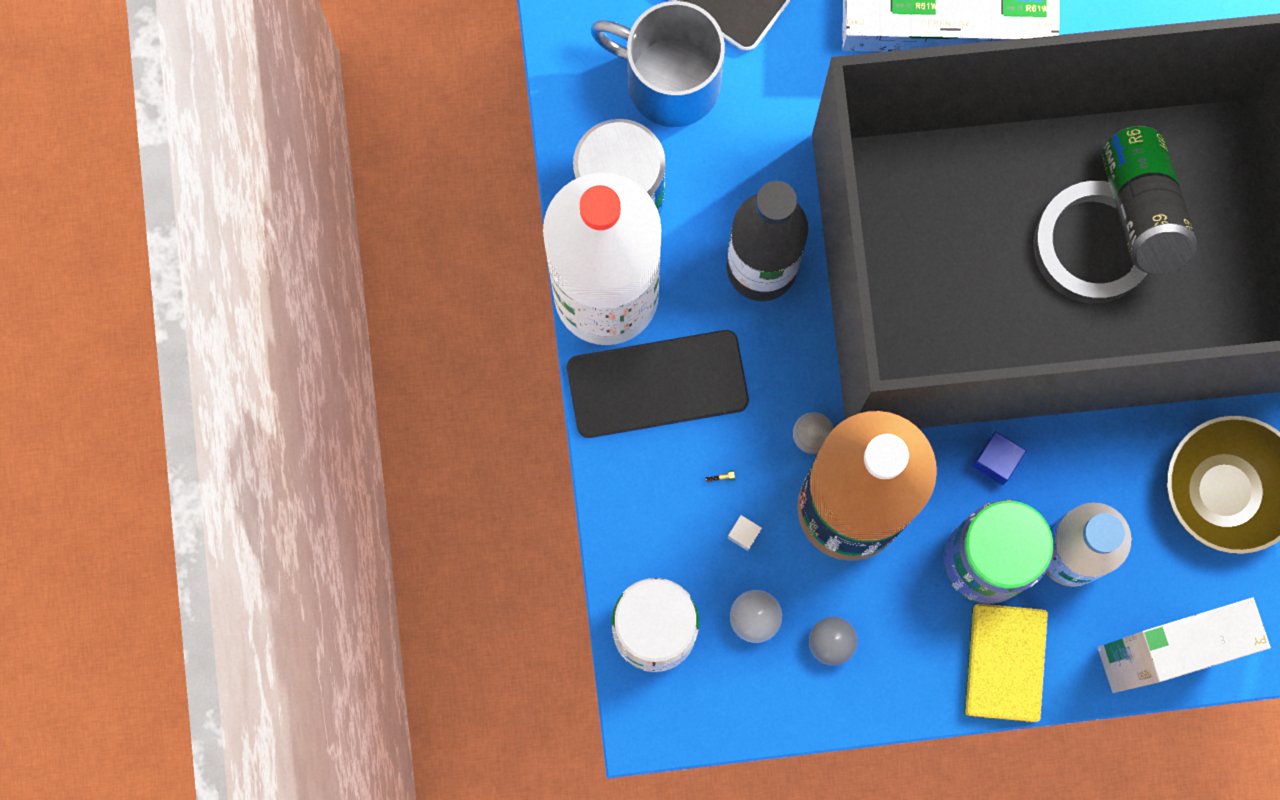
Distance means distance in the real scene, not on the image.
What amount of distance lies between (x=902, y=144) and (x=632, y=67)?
0.821ft

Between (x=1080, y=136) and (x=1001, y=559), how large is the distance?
405 mm

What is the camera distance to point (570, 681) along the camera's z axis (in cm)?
295.0

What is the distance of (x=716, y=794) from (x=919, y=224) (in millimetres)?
1056

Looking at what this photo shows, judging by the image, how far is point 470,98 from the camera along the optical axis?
10.062ft

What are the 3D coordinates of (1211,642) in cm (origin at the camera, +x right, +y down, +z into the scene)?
(42.6, 18.1, 184.2)

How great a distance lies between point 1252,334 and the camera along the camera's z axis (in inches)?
81.38

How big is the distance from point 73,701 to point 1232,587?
4.897ft

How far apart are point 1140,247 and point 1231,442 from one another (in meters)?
0.200

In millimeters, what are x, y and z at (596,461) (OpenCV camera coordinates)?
(-36, 51, 2053)

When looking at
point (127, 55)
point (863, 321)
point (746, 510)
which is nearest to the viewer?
point (863, 321)

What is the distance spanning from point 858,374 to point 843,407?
5.82 inches

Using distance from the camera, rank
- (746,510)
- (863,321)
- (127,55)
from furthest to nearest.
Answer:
(127,55)
(746,510)
(863,321)

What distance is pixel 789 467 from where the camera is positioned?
2052 millimetres

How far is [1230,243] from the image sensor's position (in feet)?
6.823

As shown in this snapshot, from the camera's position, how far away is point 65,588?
296.9 centimetres

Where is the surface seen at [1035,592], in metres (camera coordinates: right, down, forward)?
(0.326, 0.159, 2.035)

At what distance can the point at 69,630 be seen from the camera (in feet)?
9.713

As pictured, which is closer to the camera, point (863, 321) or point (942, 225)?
point (863, 321)

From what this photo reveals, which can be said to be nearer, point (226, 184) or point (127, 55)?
point (226, 184)

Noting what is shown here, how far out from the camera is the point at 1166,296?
81.59 inches

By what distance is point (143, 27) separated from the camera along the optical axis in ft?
5.512

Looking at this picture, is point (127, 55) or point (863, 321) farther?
point (127, 55)
